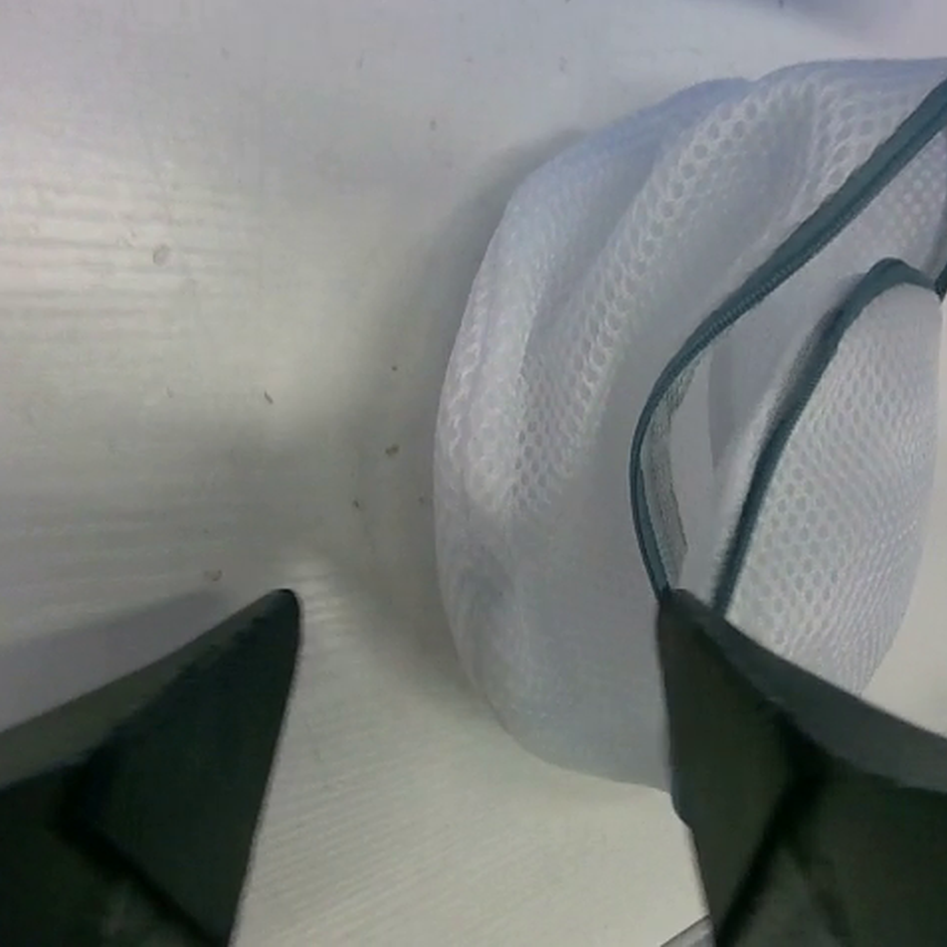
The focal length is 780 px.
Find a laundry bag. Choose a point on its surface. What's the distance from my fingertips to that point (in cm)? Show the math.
Where the fingertips would meet: pixel (489, 604), depth ~ 14.8 cm
Laundry bag: pixel (641, 291), depth ~ 16.0 cm
Forward = object depth - fingertip depth = 16.0 - 14.8 = 1.2 cm
Right of the fingertips ~ 3.1 cm
Down from the fingertips ~ -6.2 cm
Total distance = sqrt(forward**2 + right**2 + down**2) = sqrt(1.2**2 + 3.1**2 + (-6.2)**2) = 7.0 cm
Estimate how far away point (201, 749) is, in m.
0.101
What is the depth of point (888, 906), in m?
0.063
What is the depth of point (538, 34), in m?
0.207
